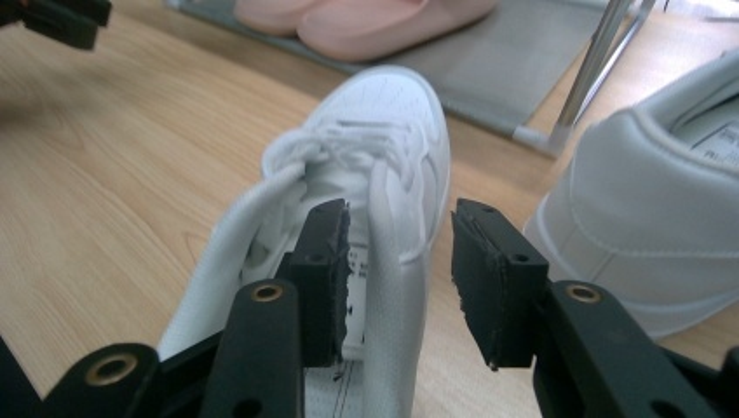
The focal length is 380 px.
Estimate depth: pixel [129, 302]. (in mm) 210 mm
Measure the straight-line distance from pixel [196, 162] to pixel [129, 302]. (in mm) 112 mm
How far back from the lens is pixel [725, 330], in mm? 188 mm
